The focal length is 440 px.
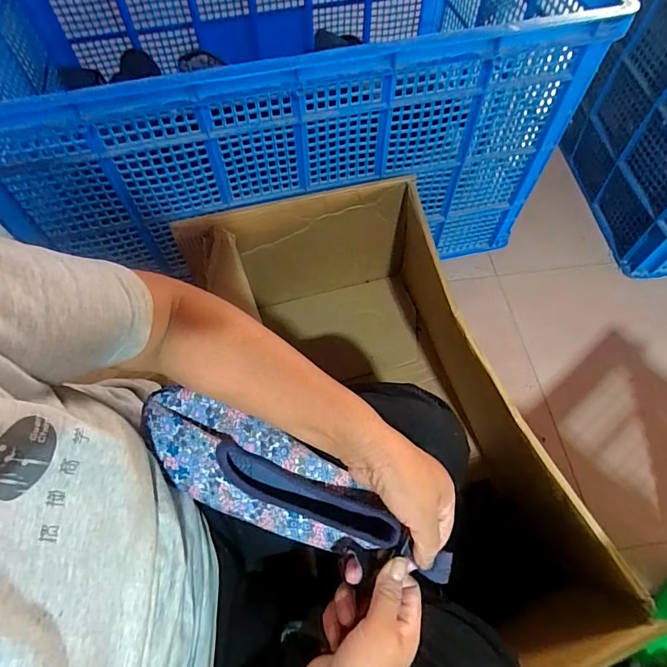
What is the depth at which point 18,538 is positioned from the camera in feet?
0.755

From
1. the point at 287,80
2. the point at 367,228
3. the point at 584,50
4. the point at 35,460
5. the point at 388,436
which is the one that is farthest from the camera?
the point at 367,228

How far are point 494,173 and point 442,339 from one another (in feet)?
1.220

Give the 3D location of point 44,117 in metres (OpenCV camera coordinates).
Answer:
(-0.380, -0.284, 0.567)

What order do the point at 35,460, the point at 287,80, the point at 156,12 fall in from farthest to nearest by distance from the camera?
the point at 156,12 > the point at 287,80 > the point at 35,460

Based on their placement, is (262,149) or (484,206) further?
(484,206)

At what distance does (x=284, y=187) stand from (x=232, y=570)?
59.6 centimetres

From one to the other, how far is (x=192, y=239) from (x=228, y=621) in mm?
584

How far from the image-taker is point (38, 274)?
0.882 feet

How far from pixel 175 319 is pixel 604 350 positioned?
92.7cm

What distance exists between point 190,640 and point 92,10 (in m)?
1.243

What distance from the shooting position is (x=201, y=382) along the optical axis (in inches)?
15.20

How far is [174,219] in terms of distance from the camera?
75.8 centimetres

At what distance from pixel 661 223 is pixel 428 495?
3.043 ft

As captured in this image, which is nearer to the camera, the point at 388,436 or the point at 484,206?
the point at 388,436

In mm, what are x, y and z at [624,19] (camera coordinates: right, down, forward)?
(424, -459, 636)

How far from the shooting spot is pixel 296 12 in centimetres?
105.4

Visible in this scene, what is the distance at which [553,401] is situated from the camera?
900 millimetres

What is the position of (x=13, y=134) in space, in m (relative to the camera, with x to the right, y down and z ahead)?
(-0.426, -0.265, 0.574)

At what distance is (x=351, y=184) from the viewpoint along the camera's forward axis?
0.786 metres

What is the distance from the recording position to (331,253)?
91.9 centimetres

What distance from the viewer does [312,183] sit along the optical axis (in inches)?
30.37
